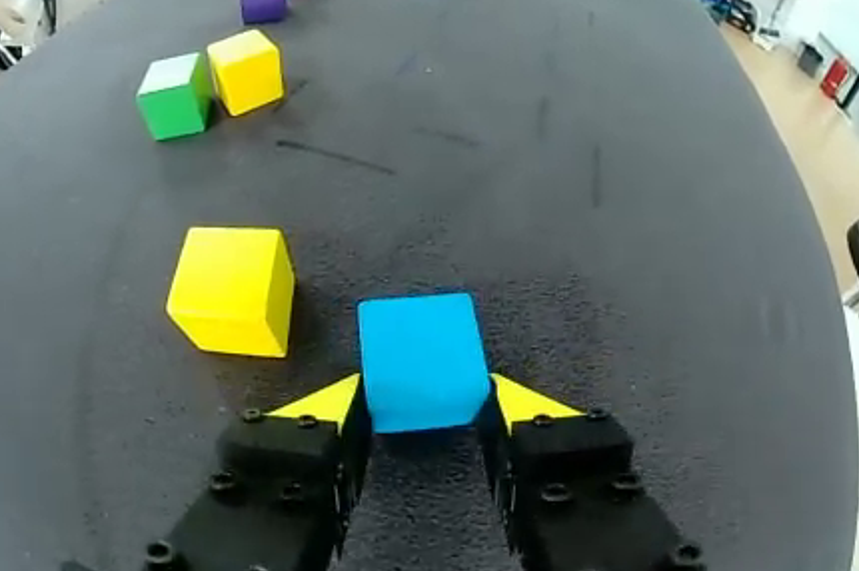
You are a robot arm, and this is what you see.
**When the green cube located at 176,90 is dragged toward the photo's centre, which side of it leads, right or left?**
right

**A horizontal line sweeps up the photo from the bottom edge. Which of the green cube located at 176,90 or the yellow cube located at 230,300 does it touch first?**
the yellow cube

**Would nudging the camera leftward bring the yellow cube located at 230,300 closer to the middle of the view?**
yes

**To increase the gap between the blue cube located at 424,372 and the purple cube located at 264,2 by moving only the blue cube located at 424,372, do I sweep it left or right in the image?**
right

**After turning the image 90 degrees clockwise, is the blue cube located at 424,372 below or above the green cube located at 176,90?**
below

